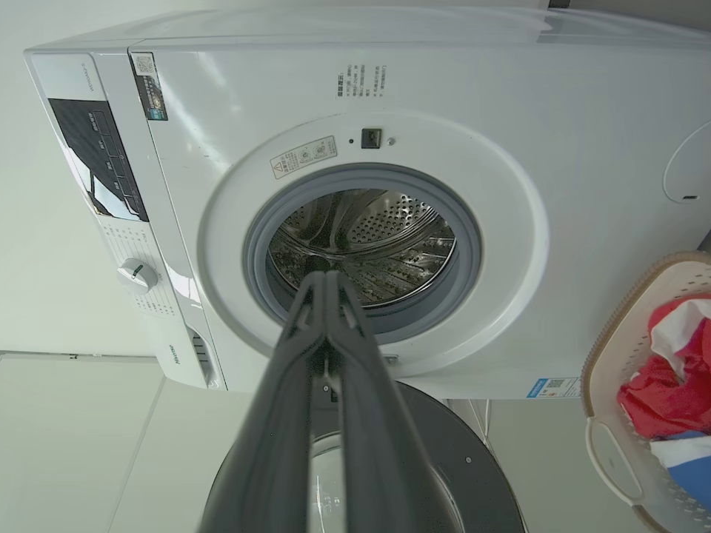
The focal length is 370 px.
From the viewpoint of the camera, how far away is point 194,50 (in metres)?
0.33

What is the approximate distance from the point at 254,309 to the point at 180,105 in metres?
0.33

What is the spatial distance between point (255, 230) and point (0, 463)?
4.736ft

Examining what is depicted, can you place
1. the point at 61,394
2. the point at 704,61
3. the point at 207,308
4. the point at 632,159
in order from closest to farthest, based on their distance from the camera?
the point at 704,61 → the point at 632,159 → the point at 207,308 → the point at 61,394

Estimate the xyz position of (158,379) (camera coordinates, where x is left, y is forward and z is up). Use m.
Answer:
(0.810, 1.429, -0.466)

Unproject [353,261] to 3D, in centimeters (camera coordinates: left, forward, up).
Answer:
(0.8, 97.8, 1.4)

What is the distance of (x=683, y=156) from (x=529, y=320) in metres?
0.28

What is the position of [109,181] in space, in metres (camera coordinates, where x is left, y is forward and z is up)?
(0.313, 0.433, 0.109)

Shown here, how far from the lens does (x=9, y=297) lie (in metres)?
1.28

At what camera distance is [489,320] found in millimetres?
614

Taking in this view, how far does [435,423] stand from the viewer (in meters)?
0.61

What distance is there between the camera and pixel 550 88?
37.5 cm

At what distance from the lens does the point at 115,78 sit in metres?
0.35

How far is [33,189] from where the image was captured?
102.1 centimetres

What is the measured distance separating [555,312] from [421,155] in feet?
1.12

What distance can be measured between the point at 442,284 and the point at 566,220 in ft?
0.66

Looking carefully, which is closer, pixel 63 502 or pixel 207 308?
pixel 207 308

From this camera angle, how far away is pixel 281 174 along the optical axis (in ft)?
1.43

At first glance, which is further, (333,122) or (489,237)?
(489,237)

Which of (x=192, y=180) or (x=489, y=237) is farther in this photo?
(x=489, y=237)

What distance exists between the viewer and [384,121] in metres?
0.40

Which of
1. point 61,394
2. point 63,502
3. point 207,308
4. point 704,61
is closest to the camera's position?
point 704,61

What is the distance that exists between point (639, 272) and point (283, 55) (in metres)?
0.55
